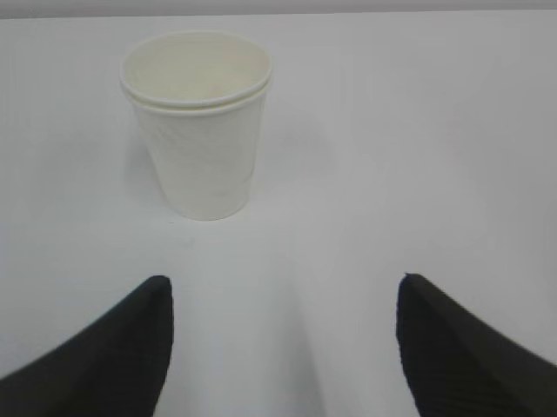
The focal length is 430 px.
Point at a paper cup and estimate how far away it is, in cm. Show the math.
Pixel: (196, 86)
Edges: (171, 206), (203, 31)
Size in pixels = √((203 - 171)² + (206 - 31)²) = 178 px
Actual size ≈ 9.6 cm
Distance = focal length × actual size / size in pixels = 430 × 9.6 / 178 = 23.2 cm
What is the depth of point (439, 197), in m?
0.267
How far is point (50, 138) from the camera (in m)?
0.287
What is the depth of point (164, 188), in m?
0.238
